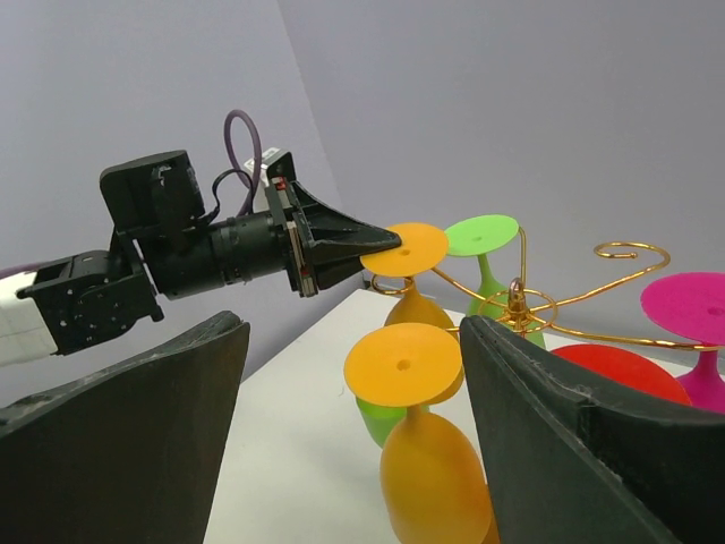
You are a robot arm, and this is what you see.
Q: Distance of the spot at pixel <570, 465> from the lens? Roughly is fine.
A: The distance from the camera to the spot at pixel <570, 465> is 3 in.
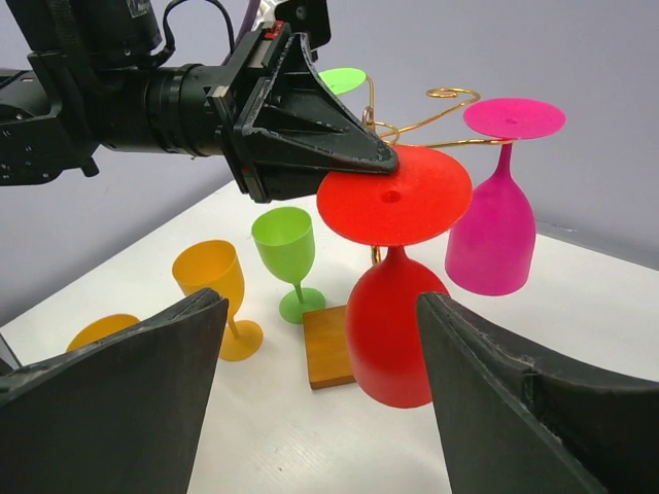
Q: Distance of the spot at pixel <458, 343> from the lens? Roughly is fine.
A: The distance from the camera to the spot at pixel <458, 343> is 4 in.
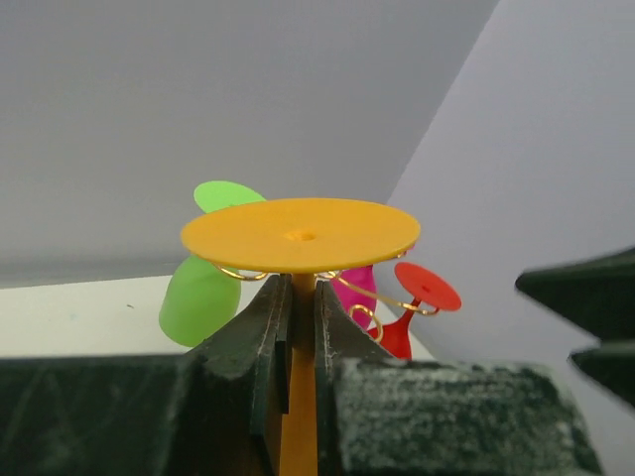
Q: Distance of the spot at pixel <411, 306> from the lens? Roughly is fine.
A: The distance from the camera to the spot at pixel <411, 306> is 15 in.
